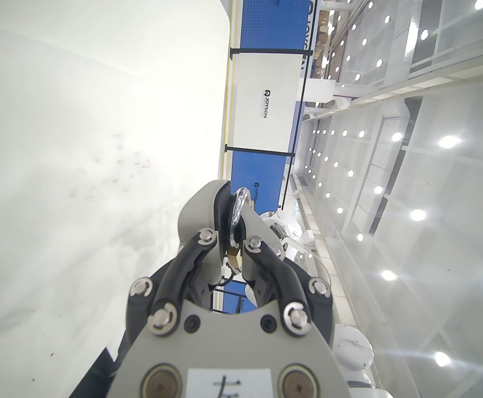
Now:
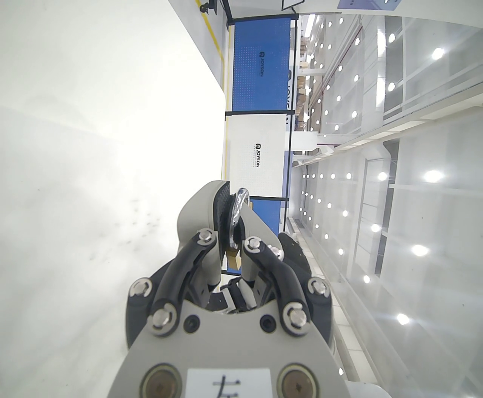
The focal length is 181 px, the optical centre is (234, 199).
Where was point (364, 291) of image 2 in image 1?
[356, 247]
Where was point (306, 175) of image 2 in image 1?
[316, 131]
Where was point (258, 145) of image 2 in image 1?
[267, 92]
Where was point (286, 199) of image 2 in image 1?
[292, 154]
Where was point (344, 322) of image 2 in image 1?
[332, 272]
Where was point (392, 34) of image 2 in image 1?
out of view
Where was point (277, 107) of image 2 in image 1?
[293, 46]
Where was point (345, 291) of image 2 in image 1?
[338, 246]
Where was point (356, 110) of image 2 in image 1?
[382, 58]
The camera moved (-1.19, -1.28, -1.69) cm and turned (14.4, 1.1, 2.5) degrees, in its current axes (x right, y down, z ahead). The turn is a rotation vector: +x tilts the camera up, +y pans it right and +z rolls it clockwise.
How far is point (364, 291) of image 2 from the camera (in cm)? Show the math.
Match in image 1: (356, 247)
Lens distortion: too large to triangulate
Depth by eye: about 777.4 cm
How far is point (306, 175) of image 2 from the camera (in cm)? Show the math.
Match in image 1: (316, 131)
Lens distortion: small
With the camera's turn undone = (316, 131) rotated by (-14.4, -1.1, -2.5) degrees = (305, 177)
Disparity in y = 177 - 175 = 2 px, too small to triangulate
Depth by eye: about 1024.8 cm
